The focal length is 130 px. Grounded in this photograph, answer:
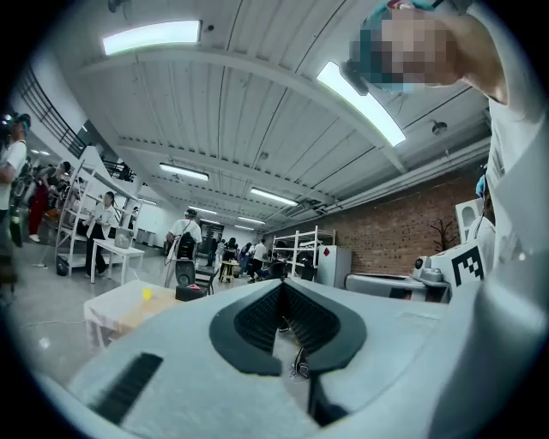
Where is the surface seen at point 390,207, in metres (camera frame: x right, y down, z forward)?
(2.176, -0.190, 2.021)

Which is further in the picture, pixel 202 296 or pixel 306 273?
pixel 306 273

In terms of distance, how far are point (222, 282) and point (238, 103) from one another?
14.115ft

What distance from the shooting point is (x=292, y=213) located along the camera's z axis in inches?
164.69

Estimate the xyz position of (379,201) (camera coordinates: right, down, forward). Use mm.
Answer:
(2123, -331, 2278)

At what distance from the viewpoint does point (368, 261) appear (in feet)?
7.33

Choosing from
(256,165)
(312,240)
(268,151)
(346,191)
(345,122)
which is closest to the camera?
(345,122)

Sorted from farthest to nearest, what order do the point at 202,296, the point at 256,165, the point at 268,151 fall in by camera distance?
the point at 256,165, the point at 268,151, the point at 202,296

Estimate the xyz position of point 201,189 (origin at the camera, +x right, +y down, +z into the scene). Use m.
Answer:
(-2.527, -0.931, 3.910)

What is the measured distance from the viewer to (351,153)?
1852 millimetres

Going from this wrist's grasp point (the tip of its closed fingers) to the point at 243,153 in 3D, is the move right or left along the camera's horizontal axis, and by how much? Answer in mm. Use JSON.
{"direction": "left", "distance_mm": 647}

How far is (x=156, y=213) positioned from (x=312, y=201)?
5.62m

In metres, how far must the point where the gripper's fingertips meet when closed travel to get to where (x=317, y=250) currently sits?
3.13

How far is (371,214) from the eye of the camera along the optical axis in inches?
94.78

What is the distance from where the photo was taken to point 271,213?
4834mm

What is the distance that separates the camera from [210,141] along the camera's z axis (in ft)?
6.52

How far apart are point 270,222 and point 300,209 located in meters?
1.68

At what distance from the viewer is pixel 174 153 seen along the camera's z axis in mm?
2081

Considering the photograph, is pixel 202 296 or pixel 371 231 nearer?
pixel 202 296

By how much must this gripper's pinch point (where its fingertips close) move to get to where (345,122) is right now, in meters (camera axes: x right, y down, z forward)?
(0.891, -1.310, 1.264)

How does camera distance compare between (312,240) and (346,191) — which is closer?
(346,191)

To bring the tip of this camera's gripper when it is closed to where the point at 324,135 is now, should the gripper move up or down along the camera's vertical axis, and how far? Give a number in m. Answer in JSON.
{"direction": "up", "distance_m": 1.252}

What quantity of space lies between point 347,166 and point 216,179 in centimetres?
318.1

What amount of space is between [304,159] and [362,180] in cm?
137.6

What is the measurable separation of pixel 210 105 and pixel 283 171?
5.856ft

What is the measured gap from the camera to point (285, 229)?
5280mm

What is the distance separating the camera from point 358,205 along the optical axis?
2755mm
